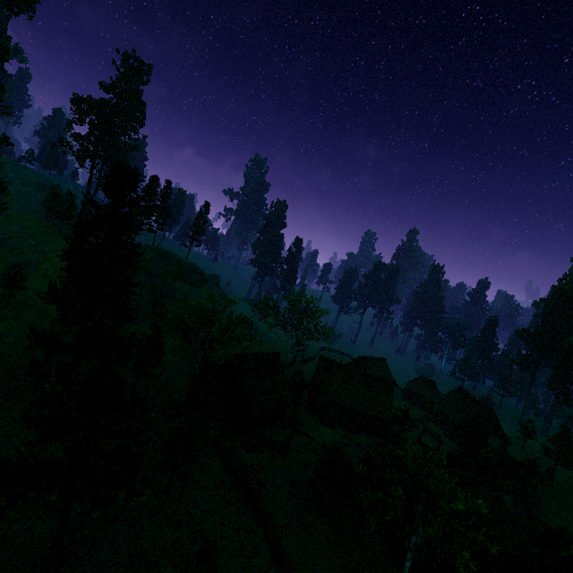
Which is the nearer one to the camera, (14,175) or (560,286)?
(560,286)

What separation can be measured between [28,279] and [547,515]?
8155cm

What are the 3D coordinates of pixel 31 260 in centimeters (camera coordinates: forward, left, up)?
(4897, 4354, 436)

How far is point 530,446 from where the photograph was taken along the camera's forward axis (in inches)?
2404

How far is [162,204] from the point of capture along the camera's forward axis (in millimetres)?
69562

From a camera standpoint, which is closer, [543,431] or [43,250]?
[43,250]

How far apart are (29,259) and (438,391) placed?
283 feet

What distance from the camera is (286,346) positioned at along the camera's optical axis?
76.5 m

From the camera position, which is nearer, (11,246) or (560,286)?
(11,246)

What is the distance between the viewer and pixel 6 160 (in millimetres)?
78688

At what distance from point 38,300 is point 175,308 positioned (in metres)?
20.1

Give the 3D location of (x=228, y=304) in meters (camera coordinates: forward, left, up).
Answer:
(31.30, 6.31, -2.00)

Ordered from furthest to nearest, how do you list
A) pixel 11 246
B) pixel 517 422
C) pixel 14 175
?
pixel 14 175 → pixel 517 422 → pixel 11 246

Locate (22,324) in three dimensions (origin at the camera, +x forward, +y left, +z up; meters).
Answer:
(37.09, 34.14, -4.93)

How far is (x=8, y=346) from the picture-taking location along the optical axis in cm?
3359

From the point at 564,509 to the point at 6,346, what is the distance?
245 feet

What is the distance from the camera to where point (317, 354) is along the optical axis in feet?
252

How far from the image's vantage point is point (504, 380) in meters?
77.6

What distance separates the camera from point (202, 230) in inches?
3019

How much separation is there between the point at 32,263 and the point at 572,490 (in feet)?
309

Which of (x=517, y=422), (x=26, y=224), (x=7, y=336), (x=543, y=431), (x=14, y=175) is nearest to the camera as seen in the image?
(x=7, y=336)

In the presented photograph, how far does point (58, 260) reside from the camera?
167 feet

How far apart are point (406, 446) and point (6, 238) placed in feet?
222
